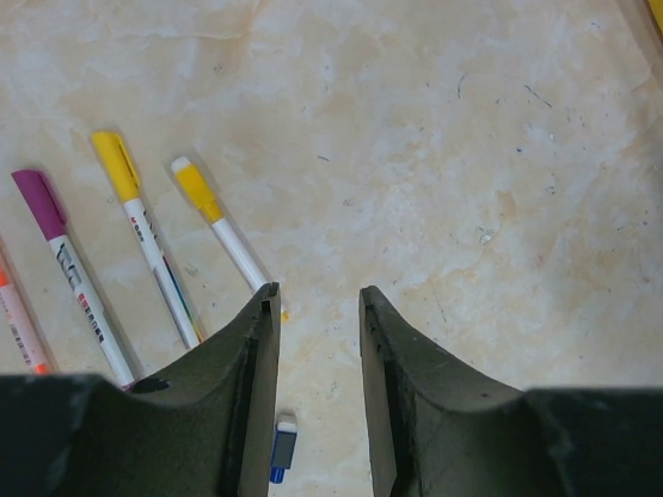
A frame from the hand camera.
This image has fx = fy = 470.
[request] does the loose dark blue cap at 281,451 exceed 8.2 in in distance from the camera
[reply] Yes.
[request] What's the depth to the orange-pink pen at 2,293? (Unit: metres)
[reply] 0.252 m.
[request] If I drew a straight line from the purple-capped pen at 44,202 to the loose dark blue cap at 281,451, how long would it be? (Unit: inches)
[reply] 7.8 in.
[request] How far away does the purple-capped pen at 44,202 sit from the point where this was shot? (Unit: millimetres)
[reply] 252 mm.
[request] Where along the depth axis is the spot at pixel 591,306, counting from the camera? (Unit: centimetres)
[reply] 32.7 cm.
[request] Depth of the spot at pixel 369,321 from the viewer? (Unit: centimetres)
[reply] 11.3 cm.
